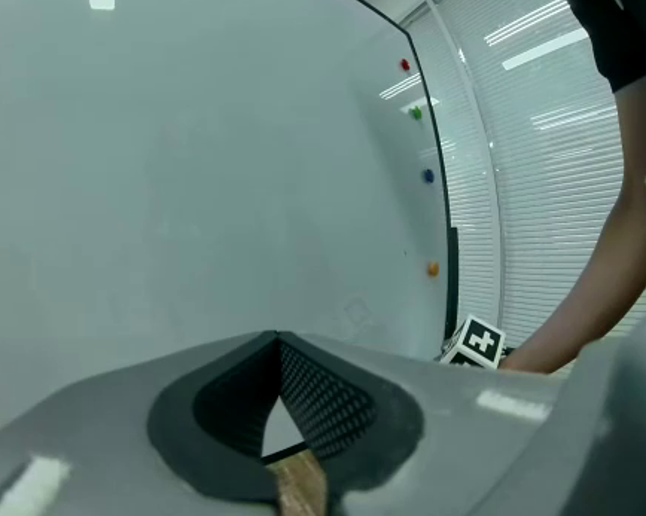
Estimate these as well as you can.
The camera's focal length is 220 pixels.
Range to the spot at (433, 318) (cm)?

48.8

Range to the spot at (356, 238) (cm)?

31.5

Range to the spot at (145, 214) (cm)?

15.3

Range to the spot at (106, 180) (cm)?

12.7

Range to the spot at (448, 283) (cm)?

52.0

